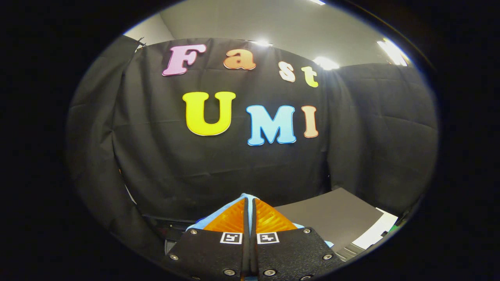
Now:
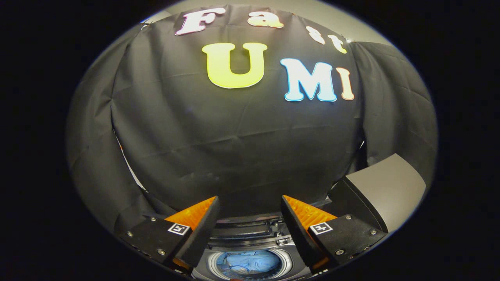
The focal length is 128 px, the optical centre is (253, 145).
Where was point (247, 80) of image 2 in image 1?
[216, 129]
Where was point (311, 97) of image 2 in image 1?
[271, 141]
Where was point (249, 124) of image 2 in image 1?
[217, 163]
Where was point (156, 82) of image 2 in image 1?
[148, 125]
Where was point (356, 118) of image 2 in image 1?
[322, 151]
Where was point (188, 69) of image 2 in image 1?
[172, 116]
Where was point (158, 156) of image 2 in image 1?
[149, 182]
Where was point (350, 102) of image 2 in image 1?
[313, 139]
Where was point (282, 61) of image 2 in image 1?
[248, 108]
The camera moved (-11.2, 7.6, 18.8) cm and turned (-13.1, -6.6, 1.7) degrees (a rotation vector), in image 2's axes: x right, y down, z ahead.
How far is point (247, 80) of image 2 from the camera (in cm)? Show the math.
In image 1: (216, 129)
Lens distortion: too large to triangulate
Estimated depth ≈ 54.9 cm
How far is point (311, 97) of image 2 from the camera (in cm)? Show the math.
In image 1: (271, 141)
Lens distortion: too large to triangulate
Estimated depth ≈ 64.0 cm
